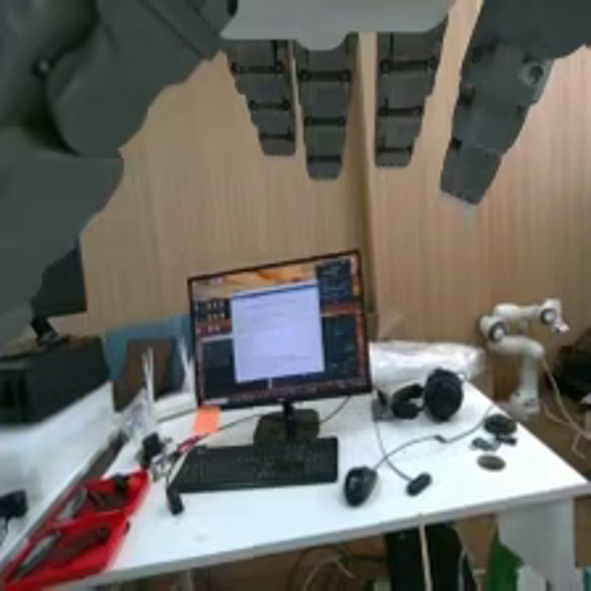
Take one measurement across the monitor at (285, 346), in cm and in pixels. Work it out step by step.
True span ≈ 51.2 cm
Opposite edges: (196, 353), (364, 340)
Span in pixels = √((364 − 196)² + (353 − 340)²) = 169 px
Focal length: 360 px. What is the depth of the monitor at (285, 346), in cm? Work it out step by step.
Distance = focal length × true span / span in pixels = 360 × 51.2 / 169 = 109.1 cm
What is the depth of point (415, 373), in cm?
113.7
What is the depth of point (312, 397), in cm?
106.7
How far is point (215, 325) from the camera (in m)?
1.111
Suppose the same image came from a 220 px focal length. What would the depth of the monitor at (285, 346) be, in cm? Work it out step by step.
Distance = focal length × true span / span in pixels = 220 × 51.2 / 169 = 66.7 cm
